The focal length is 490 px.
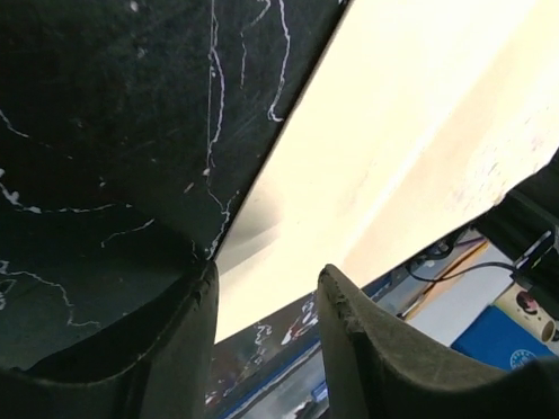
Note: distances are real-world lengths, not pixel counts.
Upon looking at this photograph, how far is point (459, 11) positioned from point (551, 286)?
0.379 metres

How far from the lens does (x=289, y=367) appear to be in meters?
0.405

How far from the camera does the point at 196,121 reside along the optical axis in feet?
0.317

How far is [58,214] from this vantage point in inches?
3.48

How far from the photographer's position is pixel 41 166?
3.06 inches

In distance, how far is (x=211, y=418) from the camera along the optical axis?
0.336 meters

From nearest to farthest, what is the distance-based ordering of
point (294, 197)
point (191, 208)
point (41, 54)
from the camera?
point (41, 54), point (191, 208), point (294, 197)

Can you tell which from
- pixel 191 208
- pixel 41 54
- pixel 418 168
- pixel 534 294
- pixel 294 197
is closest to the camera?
pixel 41 54

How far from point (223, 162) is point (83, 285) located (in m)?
0.043

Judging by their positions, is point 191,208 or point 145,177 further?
point 191,208

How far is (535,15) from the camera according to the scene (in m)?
0.182

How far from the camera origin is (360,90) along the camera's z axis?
0.133m

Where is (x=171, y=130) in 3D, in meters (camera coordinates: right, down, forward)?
(-0.021, -0.015, 0.093)

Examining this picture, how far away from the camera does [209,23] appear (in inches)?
3.17

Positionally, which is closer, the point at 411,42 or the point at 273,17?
the point at 273,17

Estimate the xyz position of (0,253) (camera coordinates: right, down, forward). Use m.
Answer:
(-0.049, 0.008, 0.085)

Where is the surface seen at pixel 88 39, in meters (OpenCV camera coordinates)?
(-0.027, -0.024, 0.068)

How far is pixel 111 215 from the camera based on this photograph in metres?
0.099

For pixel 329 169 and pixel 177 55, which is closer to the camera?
pixel 177 55

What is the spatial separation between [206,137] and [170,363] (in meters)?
0.046

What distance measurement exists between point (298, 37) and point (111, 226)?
0.182 feet
